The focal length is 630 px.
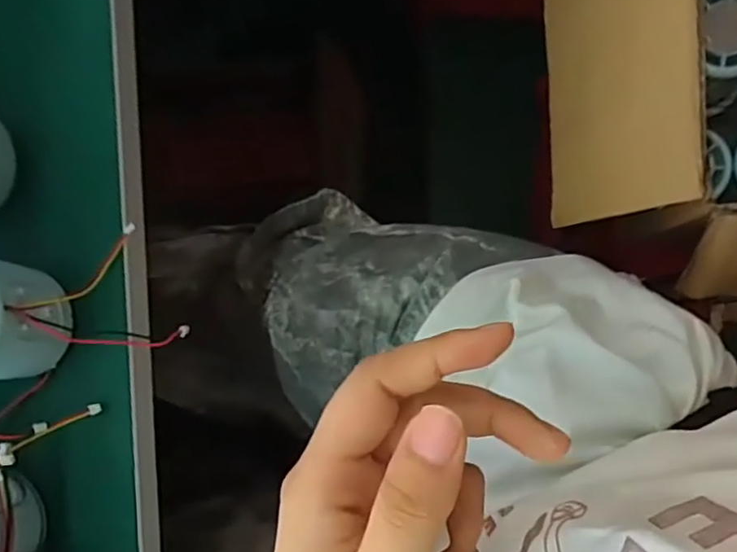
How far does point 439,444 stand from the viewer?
0.527 feet

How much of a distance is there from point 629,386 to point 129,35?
0.30 meters

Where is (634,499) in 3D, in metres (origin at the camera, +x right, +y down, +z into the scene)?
(0.104, 0.087, 0.231)

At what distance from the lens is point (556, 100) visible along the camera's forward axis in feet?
1.44

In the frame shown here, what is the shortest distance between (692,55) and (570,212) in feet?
0.36

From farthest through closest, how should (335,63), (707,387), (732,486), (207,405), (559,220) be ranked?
(335,63), (207,405), (559,220), (707,387), (732,486)

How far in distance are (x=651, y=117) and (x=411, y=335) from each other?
0.19m

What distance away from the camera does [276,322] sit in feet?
1.42

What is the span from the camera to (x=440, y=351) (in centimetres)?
18.7

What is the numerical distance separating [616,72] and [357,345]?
231 mm

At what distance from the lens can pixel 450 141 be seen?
1.04 m

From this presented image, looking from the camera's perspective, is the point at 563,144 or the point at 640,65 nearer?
the point at 640,65

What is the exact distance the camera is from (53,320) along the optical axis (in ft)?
0.90

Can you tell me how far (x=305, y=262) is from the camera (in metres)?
0.44

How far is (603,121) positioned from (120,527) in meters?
0.35

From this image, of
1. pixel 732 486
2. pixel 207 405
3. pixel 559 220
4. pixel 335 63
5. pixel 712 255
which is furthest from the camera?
pixel 335 63

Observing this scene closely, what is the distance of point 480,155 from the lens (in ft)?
3.45

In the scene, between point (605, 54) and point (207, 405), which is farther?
point (207, 405)

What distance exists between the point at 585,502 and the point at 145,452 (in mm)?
202

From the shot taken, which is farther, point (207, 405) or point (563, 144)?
point (207, 405)

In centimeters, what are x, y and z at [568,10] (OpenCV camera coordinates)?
(13.1, -16.8, 43.1)

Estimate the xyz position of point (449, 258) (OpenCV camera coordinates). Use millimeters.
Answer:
(53, -9, 410)

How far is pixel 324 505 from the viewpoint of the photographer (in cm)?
17.5
